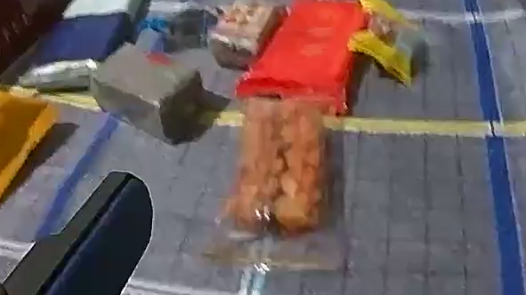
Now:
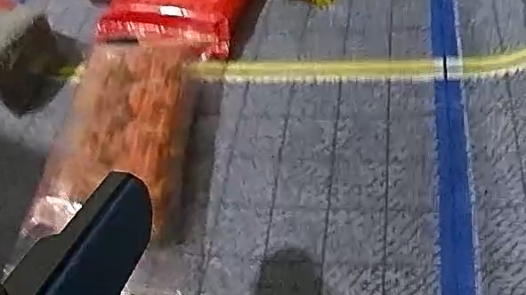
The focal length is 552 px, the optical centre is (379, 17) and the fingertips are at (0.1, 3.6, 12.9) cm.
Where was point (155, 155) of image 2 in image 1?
[313, 174]
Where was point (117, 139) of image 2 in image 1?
[279, 163]
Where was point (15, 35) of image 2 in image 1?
[181, 86]
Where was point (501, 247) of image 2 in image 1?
out of view
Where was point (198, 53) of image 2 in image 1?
[326, 110]
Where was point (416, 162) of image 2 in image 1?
[479, 183]
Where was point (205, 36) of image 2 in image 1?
[328, 99]
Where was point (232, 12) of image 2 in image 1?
[345, 84]
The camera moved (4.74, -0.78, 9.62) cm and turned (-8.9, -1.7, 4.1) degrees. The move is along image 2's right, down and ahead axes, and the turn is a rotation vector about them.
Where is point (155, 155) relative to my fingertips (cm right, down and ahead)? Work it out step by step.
Same point in image 1: (313, 174)
Lens distortion: too large to triangulate
Estimated depth ≈ 14.8 cm
Right of the camera ≈ -6.5 cm
Down from the camera ≈ 4.0 cm
From the fingertips = (right, down, depth) − fingertips = (-6.5, 4.0, 14.8) − (0.1, 3.6, 12.9) = (-6.6, 0.4, 1.9) cm
Is that point where the fingertips would close? no
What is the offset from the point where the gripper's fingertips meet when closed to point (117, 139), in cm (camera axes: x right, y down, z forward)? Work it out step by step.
Same point in image 1: (279, 163)
Lens distortion: too large to triangulate
Estimated depth ≈ 15.1 cm
Right of the camera ≈ -8.0 cm
Down from the camera ≈ 3.7 cm
From the fingertips = (right, down, depth) − fingertips = (-8.0, 3.7, 15.1) − (0.1, 3.6, 12.9) = (-8.1, 0.1, 2.2) cm
Is that point where the fingertips would close? no
